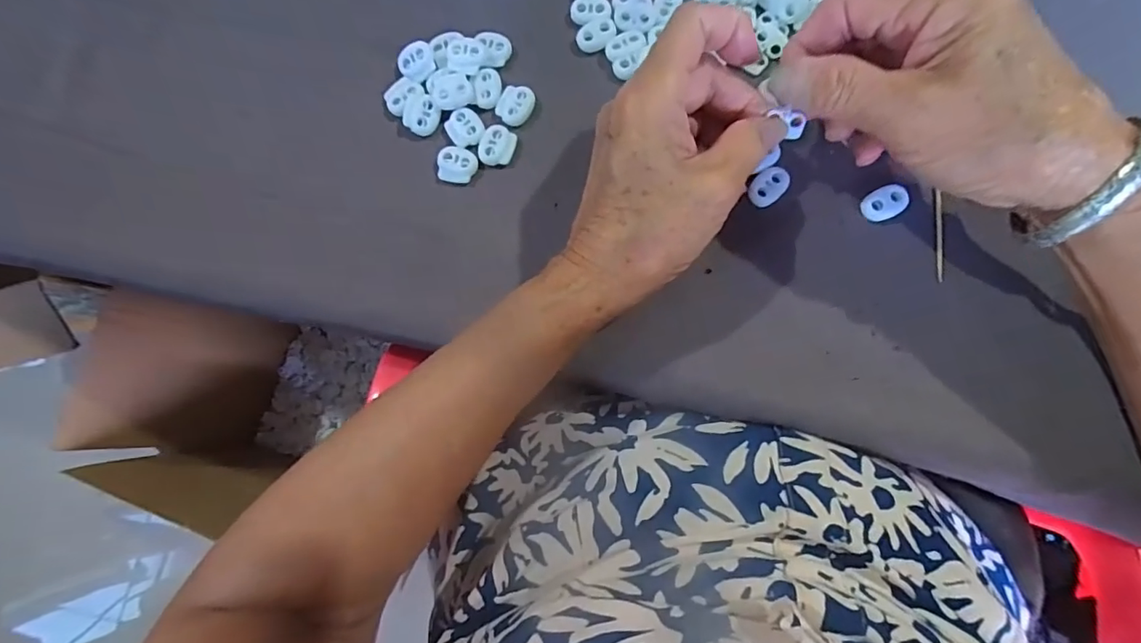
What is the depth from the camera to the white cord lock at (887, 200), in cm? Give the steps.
Edges: (861, 213), (908, 192)
Real span across the line of sight ≈ 2.6 cm
Apparent span = √((908 − 861)² + (213 − 192)²) = 51 px
Focal length ≈ 520 px
Distance = focal length × real span / apparent span = 520 × 2.6 / 51 = 26.5 cm
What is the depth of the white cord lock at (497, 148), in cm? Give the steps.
Edges: (497, 124), (497, 166)
Real span across the line of sight ≈ 2.3 cm
Apparent span = 166 − 124 = 42 px
Distance = focal length × real span / apparent span = 520 × 2.3 / 42 = 28.5 cm
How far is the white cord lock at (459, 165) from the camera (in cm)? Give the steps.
Edges: (436, 165), (478, 165)
Real span across the line of sight ≈ 2.3 cm
Apparent span = 478 − 436 = 42 px
Distance = focal length × real span / apparent span = 520 × 2.3 / 42 = 28.5 cm
